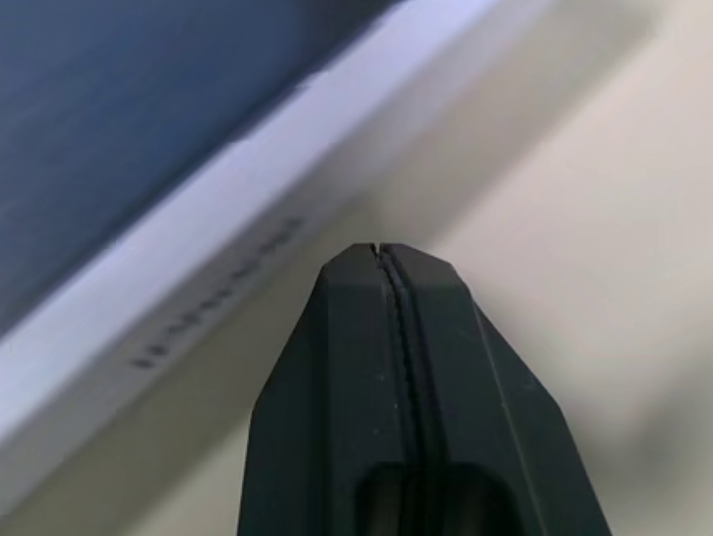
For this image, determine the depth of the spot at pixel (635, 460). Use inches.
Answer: In this image, the depth of the spot at pixel (635, 460) is roughly 4.3 inches.
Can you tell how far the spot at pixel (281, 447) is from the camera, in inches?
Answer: The estimated depth of the spot at pixel (281, 447) from the camera is 2.5 inches.
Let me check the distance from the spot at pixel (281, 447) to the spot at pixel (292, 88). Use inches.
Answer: The distance separating the spot at pixel (281, 447) and the spot at pixel (292, 88) is roughly 1.7 inches.
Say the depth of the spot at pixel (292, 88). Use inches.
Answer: The z-distance from the camera to the spot at pixel (292, 88) is 3.3 inches.
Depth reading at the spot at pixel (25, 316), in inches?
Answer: The distance between the lens and the spot at pixel (25, 316) is 2.9 inches.
